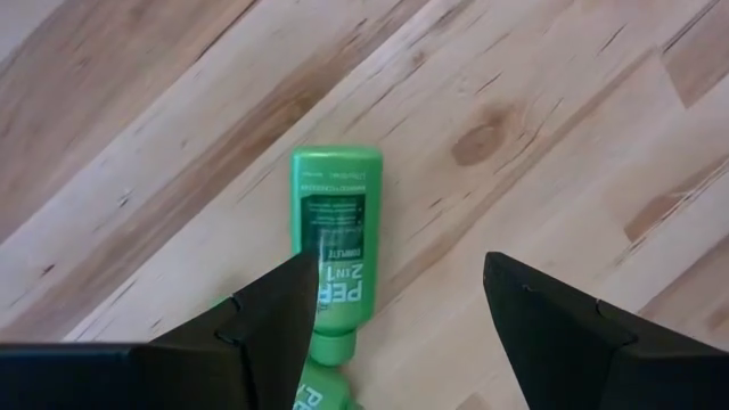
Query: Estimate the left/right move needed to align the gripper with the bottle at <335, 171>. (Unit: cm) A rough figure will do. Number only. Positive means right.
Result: -2
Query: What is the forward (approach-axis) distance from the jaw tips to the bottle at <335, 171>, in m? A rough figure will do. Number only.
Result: 0.05
